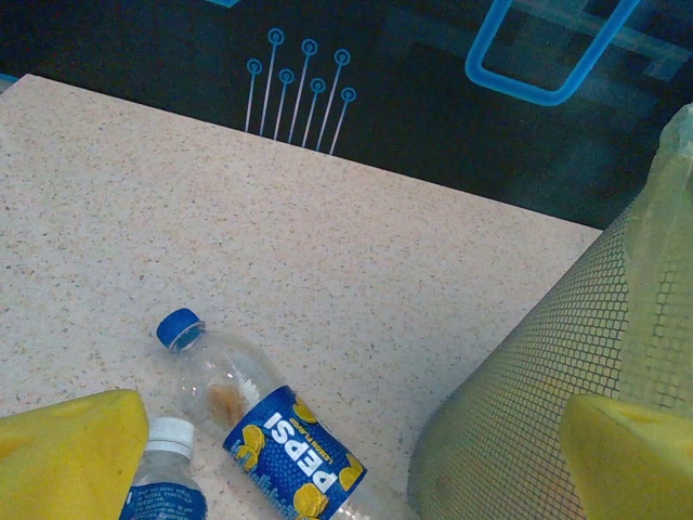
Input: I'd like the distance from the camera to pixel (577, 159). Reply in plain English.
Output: From where the picture was taken, pixel (577, 159) is about 53.3 cm away.
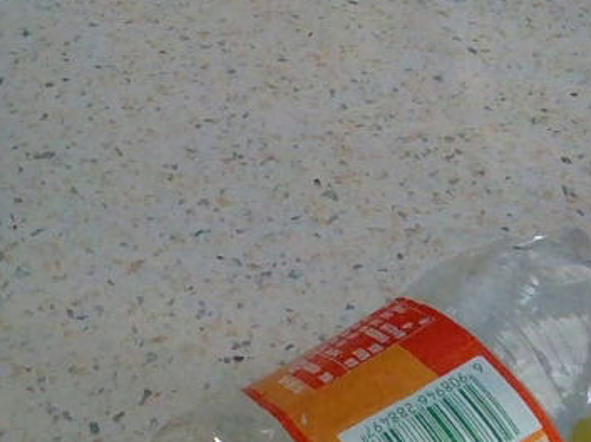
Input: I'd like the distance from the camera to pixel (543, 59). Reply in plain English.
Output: From where the picture was taken, pixel (543, 59) is about 28.7 cm away.
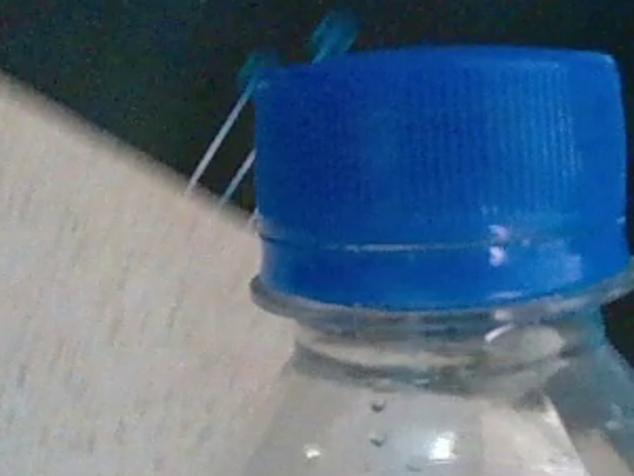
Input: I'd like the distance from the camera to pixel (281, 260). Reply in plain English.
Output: From where the picture was taken, pixel (281, 260) is about 8.1 cm away.
